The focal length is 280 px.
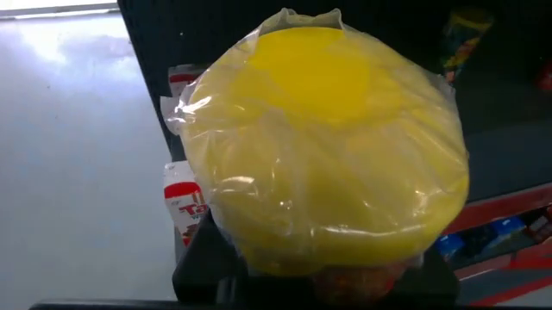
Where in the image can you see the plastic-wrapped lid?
[327,146]

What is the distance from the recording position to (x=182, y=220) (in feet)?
1.062
